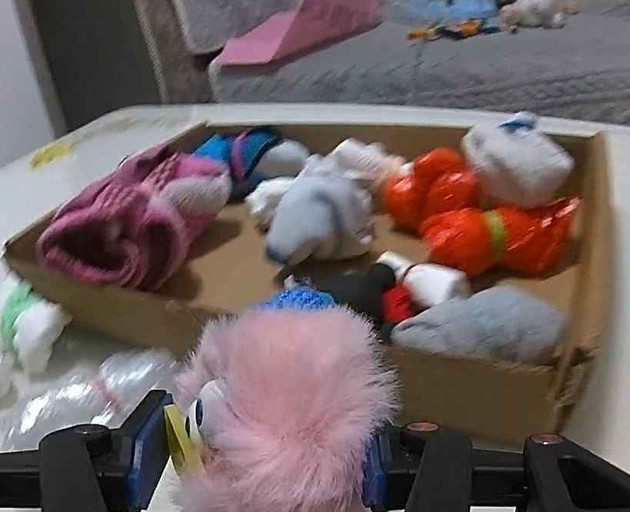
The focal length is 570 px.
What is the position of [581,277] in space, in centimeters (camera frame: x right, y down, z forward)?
(12.8, 0.9, 25.4)

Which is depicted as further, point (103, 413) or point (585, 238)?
point (585, 238)

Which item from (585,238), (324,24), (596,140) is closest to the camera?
(585,238)

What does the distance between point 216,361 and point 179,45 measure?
1548 millimetres

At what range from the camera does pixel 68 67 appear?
95.43 inches

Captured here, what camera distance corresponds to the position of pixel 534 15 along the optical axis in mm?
1192

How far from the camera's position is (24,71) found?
1.56 metres

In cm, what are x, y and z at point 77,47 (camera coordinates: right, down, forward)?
(-106.9, -97.1, 234.3)

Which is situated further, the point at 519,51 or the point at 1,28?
the point at 1,28

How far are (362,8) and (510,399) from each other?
4.472 feet

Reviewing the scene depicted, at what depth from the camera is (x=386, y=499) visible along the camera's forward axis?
0.10 metres

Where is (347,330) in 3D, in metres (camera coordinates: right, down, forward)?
(0.007, 0.015, 0.118)

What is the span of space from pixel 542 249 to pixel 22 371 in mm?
291

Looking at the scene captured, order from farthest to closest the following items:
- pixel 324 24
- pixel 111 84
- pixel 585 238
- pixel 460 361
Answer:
1. pixel 111 84
2. pixel 324 24
3. pixel 585 238
4. pixel 460 361

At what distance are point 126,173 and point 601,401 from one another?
28.7 cm

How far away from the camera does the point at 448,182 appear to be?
1.022 feet

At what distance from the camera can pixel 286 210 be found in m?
0.31

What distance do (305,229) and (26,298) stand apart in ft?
0.52

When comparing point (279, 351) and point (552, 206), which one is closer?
point (279, 351)

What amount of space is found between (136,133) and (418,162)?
0.47 meters

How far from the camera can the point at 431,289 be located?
254 millimetres

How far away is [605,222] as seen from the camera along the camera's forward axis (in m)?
0.24

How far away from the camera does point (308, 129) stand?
429mm
